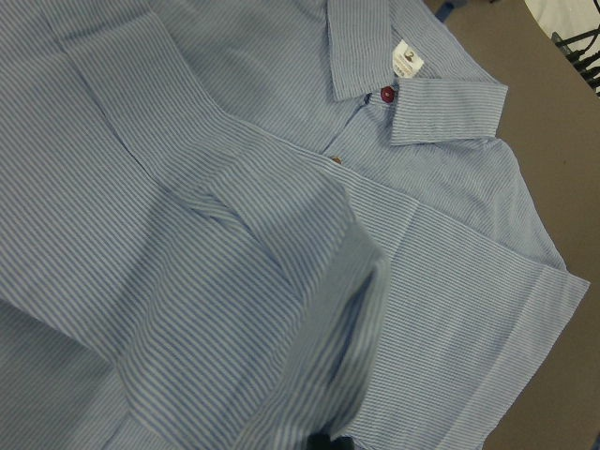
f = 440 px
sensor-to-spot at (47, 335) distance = 25 cm
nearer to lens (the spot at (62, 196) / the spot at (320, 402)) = the spot at (320, 402)
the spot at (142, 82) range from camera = 26 cm
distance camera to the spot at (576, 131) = 41 cm
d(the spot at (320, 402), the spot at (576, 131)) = 39 cm
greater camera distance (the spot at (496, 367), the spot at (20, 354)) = the spot at (496, 367)
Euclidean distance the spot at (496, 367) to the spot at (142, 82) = 35 cm
